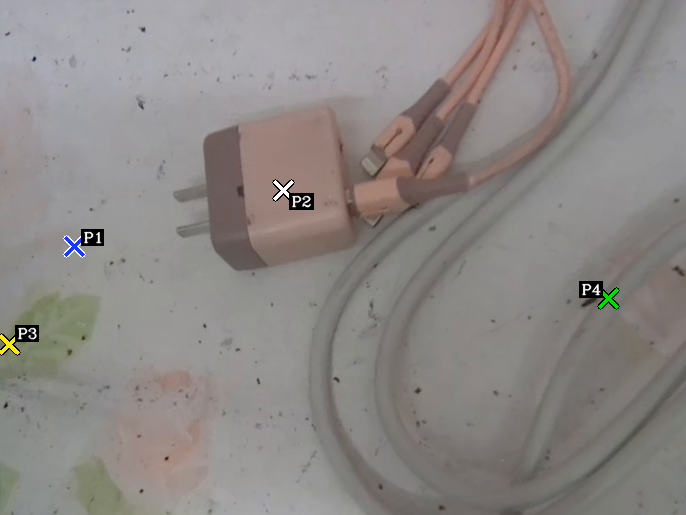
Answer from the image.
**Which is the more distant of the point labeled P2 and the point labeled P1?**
point labeled P1

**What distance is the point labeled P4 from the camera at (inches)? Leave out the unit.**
7.0

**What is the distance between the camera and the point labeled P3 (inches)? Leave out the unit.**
8.8

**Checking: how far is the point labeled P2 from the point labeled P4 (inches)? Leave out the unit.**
4.0

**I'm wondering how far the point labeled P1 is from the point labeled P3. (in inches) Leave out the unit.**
1.8

